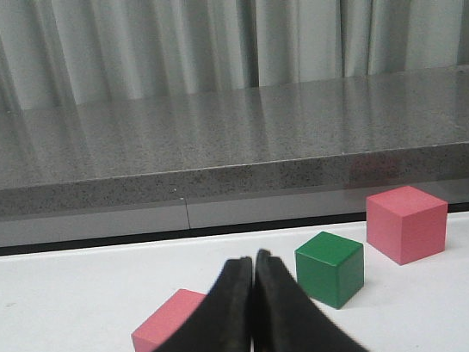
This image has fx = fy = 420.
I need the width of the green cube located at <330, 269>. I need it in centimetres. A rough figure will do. 7
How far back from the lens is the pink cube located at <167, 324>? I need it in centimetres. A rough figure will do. 32
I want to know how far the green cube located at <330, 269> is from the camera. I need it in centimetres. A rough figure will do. 39
